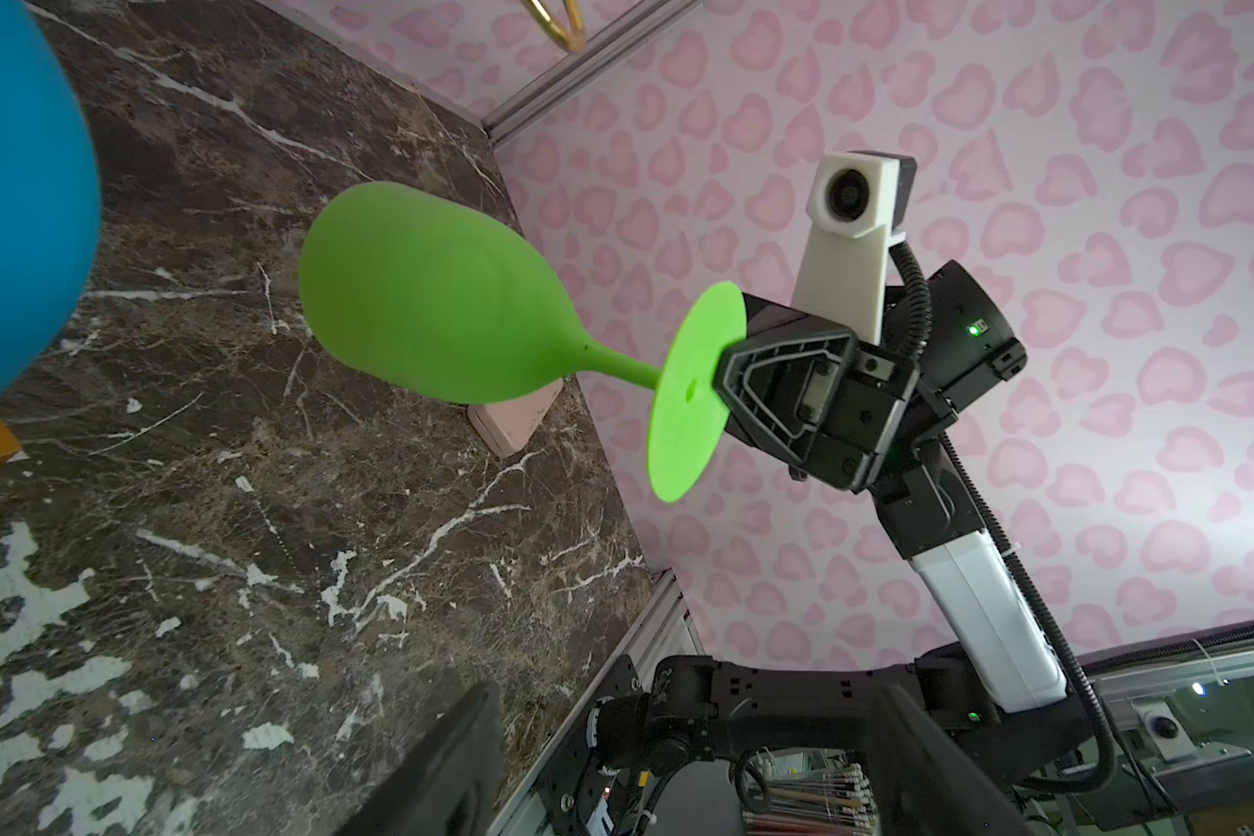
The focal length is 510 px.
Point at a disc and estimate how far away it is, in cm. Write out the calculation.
Pixel: (686, 421)
Edges: (672, 501), (716, 283)
Span in the image = sqrt((716 - 672)^2 + (501 - 283)^2) = 222 px
Actual span ≈ 7.2 cm
Depth = focal length * actual span / span in the image = 510 * 7.2 / 222 = 16.5 cm
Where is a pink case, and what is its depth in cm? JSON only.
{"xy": [509, 421], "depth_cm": 55.1}
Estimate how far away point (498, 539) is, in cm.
52.1
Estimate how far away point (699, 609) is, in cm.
87.1
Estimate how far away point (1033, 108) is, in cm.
63.1
